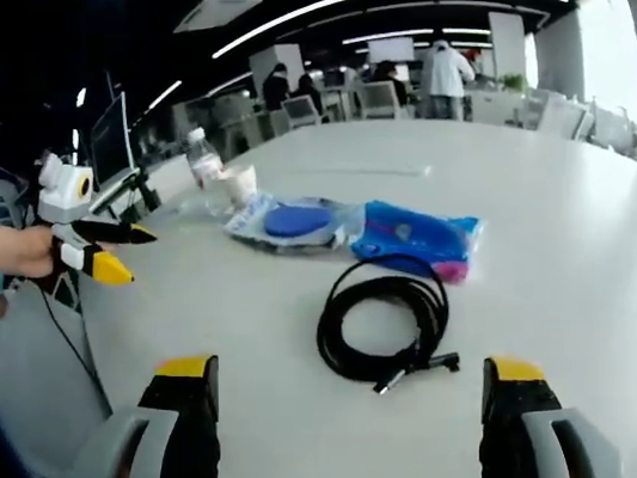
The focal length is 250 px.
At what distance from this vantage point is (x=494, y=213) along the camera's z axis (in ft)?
0.941

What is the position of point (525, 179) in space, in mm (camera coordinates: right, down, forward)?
(379, -117, 346)

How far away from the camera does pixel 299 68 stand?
153.83 inches

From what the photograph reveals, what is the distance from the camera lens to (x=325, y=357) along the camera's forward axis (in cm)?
18.5

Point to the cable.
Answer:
[381, 322]

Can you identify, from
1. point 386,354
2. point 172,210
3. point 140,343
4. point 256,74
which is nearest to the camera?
point 386,354

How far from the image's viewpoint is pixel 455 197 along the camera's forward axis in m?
0.341

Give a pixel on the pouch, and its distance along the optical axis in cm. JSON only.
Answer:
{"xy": [411, 238], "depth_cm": 26.7}

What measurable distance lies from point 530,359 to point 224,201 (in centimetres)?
50.9

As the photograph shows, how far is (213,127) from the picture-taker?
4.380m

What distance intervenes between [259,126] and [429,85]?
293.5 centimetres

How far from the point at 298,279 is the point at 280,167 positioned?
0.450 metres

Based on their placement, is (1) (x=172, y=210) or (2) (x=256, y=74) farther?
(2) (x=256, y=74)

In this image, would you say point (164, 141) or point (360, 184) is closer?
point (360, 184)

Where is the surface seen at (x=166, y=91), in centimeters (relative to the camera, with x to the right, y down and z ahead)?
(-304.3, -286.2, 365.4)

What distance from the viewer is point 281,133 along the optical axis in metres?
3.376

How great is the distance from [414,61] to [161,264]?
3.558m

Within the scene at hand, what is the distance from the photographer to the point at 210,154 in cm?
42.1

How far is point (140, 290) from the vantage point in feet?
1.101
